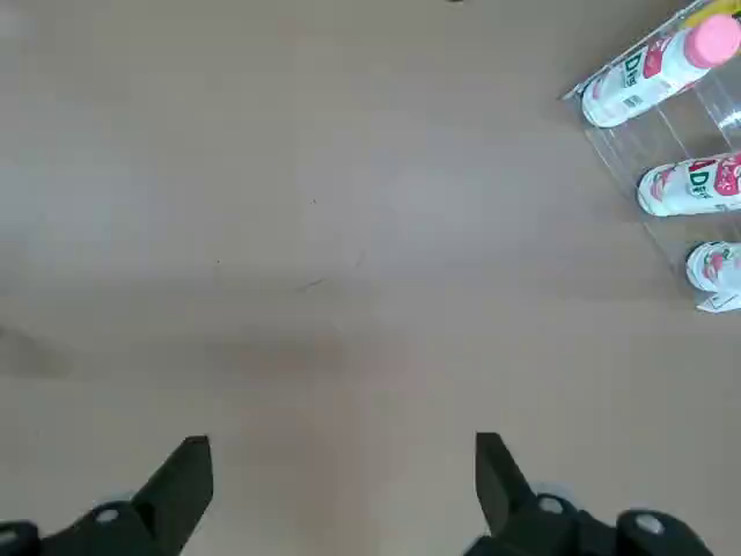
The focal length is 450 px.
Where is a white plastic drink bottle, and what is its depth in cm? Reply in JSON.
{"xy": [669, 63], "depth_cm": 43.1}
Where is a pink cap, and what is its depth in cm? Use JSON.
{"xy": [713, 41], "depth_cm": 39.9}
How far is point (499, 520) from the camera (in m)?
0.11
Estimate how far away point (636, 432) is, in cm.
62.5
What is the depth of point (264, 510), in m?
0.64
